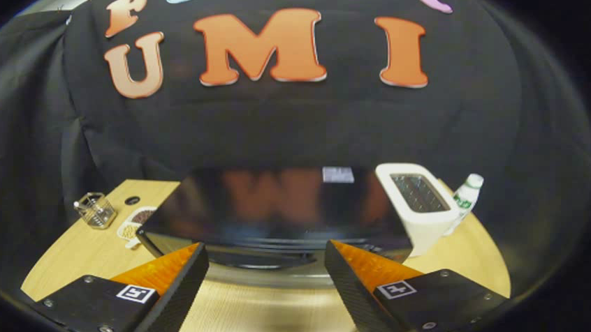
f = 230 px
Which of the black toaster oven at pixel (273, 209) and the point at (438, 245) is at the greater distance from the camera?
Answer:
The point at (438, 245).
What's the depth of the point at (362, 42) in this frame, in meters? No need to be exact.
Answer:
Roughly 0.46 m.
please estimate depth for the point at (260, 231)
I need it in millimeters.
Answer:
Roughly 297 mm.
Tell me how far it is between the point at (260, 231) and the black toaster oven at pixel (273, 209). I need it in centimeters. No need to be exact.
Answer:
Roughly 5 cm.
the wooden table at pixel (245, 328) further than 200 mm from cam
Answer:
Yes.
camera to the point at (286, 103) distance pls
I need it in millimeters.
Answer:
Roughly 556 mm.
